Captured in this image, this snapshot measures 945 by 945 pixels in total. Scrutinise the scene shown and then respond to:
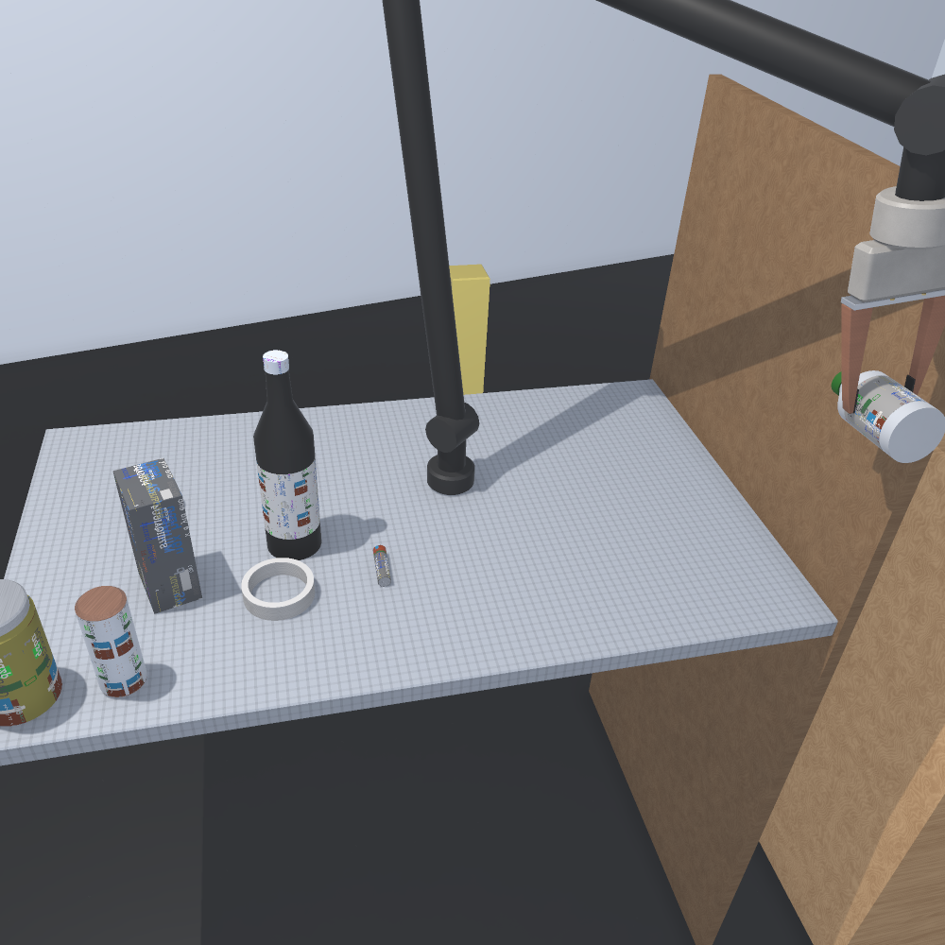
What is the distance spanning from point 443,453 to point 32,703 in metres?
0.63

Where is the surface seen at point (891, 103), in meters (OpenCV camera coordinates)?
(0.368, -0.324, 0.758)

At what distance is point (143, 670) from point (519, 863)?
44.45 inches

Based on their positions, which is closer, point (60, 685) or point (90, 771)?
point (60, 685)

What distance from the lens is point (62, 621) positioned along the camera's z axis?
1.09 metres

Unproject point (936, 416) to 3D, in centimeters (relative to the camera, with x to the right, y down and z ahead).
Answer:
(46.1, -5.6, 85.6)

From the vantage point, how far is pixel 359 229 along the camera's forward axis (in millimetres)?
3705

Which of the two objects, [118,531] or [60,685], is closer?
[60,685]

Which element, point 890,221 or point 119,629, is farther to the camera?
point 119,629

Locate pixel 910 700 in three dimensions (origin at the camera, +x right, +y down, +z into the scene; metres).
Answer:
(0.695, 0.362, 1.369)

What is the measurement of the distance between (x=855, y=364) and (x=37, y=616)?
901 millimetres

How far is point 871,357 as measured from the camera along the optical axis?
3.392 feet

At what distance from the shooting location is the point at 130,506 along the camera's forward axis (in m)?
1.00

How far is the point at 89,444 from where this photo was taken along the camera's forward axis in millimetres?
1391

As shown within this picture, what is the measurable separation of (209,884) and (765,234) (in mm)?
1610

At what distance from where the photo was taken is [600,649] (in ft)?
3.58

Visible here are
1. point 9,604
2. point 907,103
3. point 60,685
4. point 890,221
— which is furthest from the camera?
point 60,685

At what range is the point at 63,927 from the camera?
66.21 inches

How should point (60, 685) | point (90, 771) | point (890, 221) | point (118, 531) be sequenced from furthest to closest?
point (90, 771), point (118, 531), point (60, 685), point (890, 221)

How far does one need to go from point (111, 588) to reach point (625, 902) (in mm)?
1324

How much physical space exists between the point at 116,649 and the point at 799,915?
1.51m

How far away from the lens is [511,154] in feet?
12.56

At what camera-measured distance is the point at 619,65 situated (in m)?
3.82
